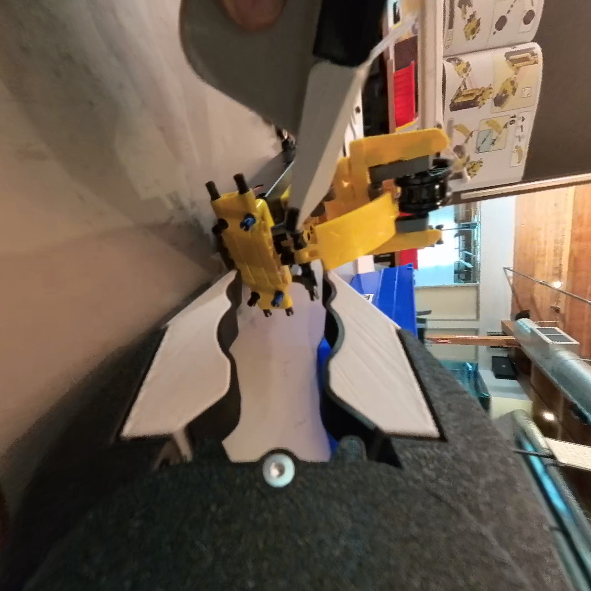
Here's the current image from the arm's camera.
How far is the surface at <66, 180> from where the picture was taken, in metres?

Looks like 0.084 metres.

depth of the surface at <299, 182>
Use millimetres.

About 104 millimetres from the camera.

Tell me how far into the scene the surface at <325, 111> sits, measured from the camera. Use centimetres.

Somewhere near 8.3 centimetres.

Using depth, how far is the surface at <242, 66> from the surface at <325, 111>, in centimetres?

I'd say 3.1 centimetres.

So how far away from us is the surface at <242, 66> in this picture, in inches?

Depth: 3.4 inches.

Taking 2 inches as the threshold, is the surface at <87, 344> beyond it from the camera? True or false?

true

